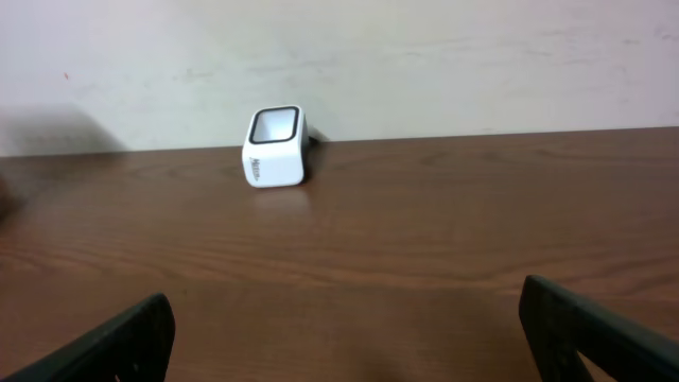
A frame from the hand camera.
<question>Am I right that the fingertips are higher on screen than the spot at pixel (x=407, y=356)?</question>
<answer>Yes.</answer>
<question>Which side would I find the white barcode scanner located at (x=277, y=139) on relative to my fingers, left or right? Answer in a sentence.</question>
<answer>Relative to the gripper, the white barcode scanner located at (x=277, y=139) is on the left.</answer>
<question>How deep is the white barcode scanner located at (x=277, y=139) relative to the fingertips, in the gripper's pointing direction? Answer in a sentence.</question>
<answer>Only counting the approach direction, the white barcode scanner located at (x=277, y=139) is forward of the fingertip plane by 41.4 cm.</answer>
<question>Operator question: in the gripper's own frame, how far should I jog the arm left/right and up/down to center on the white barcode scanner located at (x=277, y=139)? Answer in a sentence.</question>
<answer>It's 8.9 cm left and 7.1 cm down in the gripper's frame.</answer>
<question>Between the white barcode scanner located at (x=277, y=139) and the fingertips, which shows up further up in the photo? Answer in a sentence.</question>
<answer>In the photo, the white barcode scanner located at (x=277, y=139) appears further up.</answer>
